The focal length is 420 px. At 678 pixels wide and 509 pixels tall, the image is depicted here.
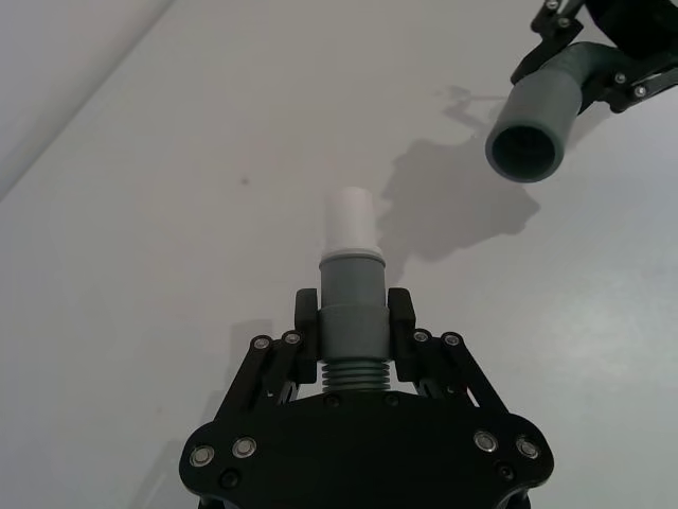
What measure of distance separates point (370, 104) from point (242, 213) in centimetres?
14.7

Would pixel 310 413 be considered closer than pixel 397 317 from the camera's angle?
Yes

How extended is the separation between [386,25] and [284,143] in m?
0.181

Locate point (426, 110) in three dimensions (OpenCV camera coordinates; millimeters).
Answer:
(73, -120, 343)

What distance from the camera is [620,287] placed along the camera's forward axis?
271mm

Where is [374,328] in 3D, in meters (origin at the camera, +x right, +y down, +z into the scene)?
(0.013, 0.026, 0.150)

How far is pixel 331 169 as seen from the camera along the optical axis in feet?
0.997

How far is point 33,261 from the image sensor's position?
0.245 m

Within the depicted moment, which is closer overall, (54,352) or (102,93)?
(54,352)

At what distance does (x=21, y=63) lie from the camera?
29.4 cm

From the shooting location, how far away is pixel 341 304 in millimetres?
152

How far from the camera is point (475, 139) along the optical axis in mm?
329

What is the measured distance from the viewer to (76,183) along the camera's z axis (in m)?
0.276

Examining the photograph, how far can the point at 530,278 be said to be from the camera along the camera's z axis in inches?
10.83

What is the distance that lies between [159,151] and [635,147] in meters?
0.361

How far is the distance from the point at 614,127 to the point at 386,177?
19.7cm

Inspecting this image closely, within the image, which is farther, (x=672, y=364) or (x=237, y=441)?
(x=672, y=364)
